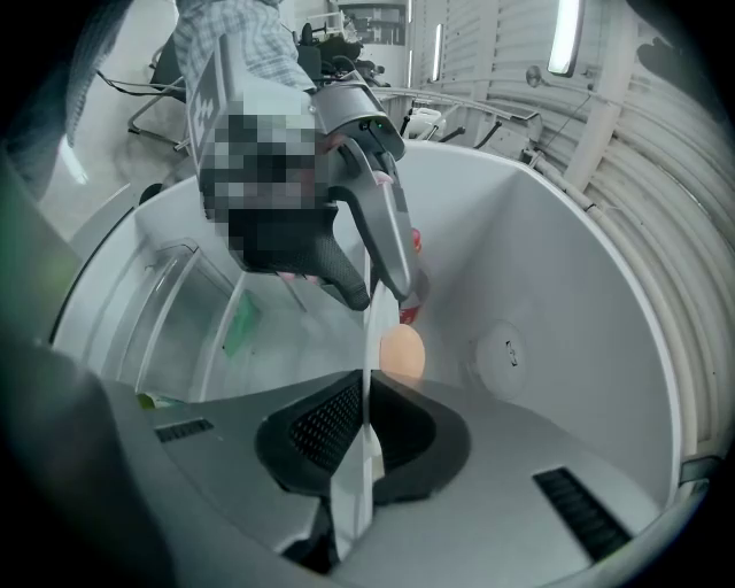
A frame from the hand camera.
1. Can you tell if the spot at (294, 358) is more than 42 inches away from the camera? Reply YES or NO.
NO
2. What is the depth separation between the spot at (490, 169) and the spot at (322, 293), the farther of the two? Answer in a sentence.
Along the optical axis, the spot at (322, 293) lies beyond the spot at (490, 169) by 9.9 inches.
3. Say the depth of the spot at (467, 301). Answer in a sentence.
The spot at (467, 301) has a depth from the camera of 13.1 inches.
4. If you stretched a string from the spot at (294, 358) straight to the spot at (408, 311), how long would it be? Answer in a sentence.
Going straight from the spot at (294, 358) to the spot at (408, 311) covers 13.6 inches.
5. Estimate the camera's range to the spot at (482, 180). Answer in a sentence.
Looking through the camera, the spot at (482, 180) is about 7.7 inches away.
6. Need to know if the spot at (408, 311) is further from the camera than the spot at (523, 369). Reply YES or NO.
YES
